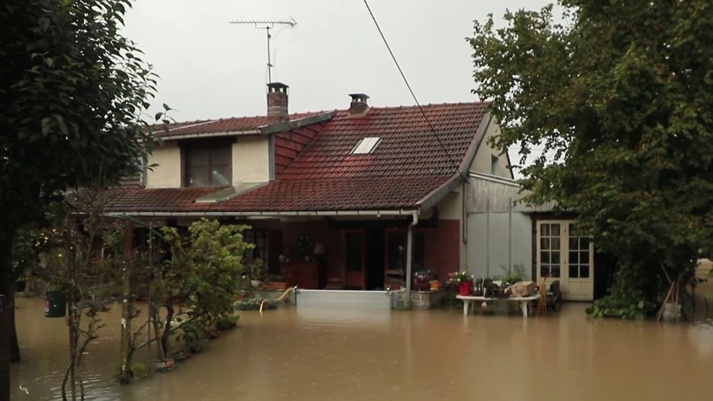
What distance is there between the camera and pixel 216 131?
18.6m

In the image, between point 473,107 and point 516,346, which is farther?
point 473,107

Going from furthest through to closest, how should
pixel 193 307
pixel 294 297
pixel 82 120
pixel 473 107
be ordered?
pixel 473 107, pixel 294 297, pixel 193 307, pixel 82 120

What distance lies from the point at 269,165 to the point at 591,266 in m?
8.61

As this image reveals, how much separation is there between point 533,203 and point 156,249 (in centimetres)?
885

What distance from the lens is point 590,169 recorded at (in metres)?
13.1

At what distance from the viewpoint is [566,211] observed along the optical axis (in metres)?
15.8

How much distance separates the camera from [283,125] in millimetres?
19078

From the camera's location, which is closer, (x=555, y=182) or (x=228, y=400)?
(x=228, y=400)

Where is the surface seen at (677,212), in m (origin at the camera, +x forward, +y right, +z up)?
(12.49, 5.79, -0.21)

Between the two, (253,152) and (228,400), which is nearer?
(228,400)

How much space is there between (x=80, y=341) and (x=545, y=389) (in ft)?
24.4

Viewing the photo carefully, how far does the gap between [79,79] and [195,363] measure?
4740mm

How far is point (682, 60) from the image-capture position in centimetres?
1254

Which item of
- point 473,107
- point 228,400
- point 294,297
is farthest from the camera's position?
point 473,107

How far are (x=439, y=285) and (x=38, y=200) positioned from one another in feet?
35.2

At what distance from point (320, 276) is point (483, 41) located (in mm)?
7083

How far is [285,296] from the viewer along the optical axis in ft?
53.8

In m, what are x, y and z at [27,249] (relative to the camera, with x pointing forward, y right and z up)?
(7.88, -3.74, -0.56)

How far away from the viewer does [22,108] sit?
5945 mm

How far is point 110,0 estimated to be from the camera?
6734mm

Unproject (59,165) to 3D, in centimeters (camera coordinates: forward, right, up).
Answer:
(632, -272, 32)

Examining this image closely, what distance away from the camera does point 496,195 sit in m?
17.3
